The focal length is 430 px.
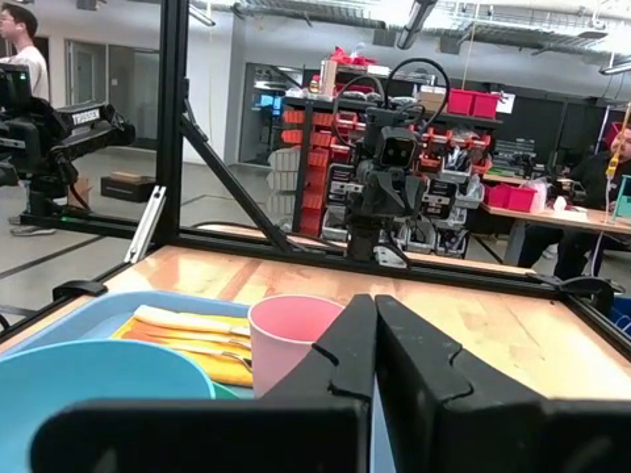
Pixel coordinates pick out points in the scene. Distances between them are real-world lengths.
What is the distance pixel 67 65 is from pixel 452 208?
467.3 centimetres

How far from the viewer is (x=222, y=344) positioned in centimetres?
44.3

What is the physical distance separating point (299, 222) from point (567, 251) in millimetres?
1718

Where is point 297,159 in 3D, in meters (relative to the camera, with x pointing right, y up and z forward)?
(-0.101, 0.447, 2.484)

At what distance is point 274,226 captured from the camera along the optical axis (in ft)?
2.524

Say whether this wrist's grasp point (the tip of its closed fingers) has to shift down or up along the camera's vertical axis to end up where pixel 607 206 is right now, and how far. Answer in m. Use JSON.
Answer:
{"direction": "up", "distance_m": 0.188}

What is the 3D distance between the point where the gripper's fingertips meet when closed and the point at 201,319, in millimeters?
402

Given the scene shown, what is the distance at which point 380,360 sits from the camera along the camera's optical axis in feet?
0.283

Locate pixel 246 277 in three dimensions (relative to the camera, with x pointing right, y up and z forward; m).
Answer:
(-0.107, -0.065, 0.669)

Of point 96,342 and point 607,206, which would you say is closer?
point 96,342

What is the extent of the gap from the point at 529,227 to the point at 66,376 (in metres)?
2.610

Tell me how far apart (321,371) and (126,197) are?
3751 millimetres

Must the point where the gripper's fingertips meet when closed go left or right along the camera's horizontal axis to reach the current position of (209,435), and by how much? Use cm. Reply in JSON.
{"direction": "left", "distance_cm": 2.3}

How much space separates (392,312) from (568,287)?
0.791 metres

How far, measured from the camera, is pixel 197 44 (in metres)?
4.902

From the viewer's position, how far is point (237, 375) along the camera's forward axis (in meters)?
0.399

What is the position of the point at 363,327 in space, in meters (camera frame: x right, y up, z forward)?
(0.009, -0.018, 0.082)

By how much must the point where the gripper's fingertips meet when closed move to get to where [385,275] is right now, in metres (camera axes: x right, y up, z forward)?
(0.112, -0.050, 0.647)

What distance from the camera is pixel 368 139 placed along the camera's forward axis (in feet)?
1.899

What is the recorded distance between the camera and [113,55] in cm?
477.3

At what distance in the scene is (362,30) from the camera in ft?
15.825

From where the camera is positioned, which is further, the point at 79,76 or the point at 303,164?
the point at 79,76

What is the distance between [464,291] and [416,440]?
2.352ft

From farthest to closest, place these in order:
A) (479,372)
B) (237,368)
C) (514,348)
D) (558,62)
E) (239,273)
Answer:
(558,62), (239,273), (514,348), (237,368), (479,372)

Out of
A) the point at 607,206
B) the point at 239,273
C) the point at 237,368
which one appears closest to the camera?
the point at 237,368

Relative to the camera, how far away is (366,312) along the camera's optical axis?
9.1 cm

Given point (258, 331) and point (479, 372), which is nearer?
point (479, 372)
